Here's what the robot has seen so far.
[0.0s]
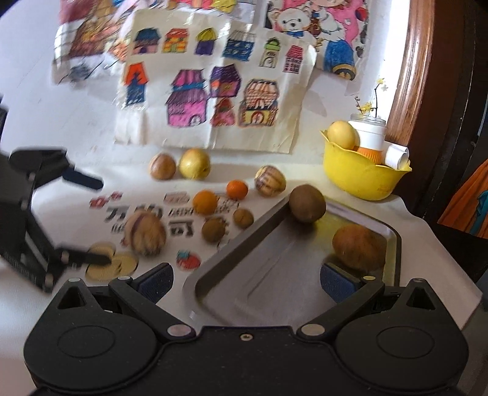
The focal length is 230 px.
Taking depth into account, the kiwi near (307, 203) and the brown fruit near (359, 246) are 10cm apart.
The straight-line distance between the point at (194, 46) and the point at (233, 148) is 22cm.
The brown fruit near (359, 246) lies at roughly 24cm from the camera.
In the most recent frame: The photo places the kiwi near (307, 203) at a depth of 31cm.
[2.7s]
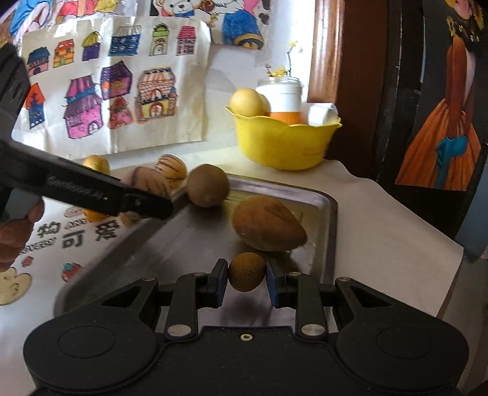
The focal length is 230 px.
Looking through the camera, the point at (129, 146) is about 37cm away.
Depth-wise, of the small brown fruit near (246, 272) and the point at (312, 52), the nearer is the small brown fruit near (246, 272).
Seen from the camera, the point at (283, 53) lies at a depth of 42cm.
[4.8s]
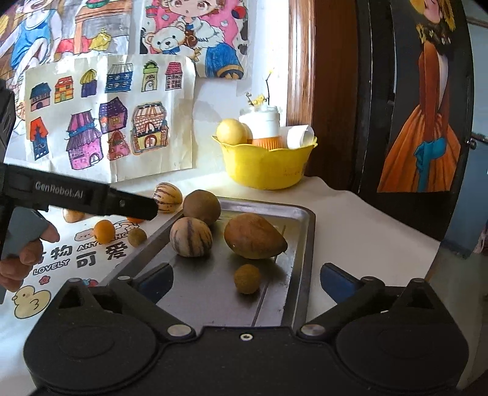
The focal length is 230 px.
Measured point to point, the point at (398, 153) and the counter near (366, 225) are 50cm apart.
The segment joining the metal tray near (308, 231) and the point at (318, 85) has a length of 36cm.
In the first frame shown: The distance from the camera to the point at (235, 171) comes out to 44cm.
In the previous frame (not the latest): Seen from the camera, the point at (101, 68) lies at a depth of 27cm.
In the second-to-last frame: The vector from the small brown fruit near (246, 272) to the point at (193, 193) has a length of 16cm.
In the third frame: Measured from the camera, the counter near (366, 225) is 34cm away.
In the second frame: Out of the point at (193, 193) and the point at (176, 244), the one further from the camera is the point at (193, 193).
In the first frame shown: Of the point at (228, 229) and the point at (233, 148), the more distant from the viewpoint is the point at (233, 148).
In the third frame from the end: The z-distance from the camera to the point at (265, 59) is 36cm.
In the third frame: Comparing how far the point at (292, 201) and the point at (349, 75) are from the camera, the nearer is the point at (292, 201).
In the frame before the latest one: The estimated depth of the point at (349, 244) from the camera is 24cm.
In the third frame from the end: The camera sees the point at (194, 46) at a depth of 31cm.
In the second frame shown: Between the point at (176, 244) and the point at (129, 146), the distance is 26cm.
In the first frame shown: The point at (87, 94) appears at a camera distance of 30cm.
